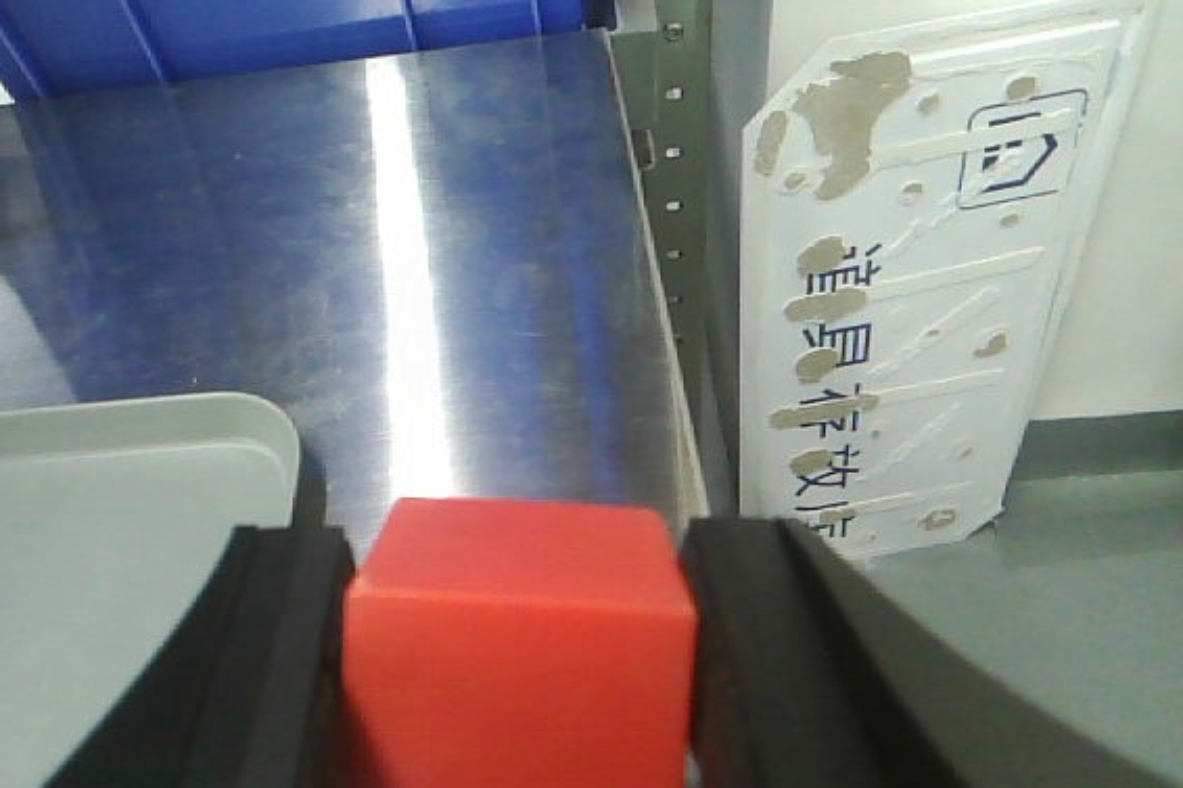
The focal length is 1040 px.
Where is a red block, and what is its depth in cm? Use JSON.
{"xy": [519, 609], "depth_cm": 9.7}
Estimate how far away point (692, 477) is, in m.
0.330
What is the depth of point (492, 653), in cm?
9.7
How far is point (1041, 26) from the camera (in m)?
0.771
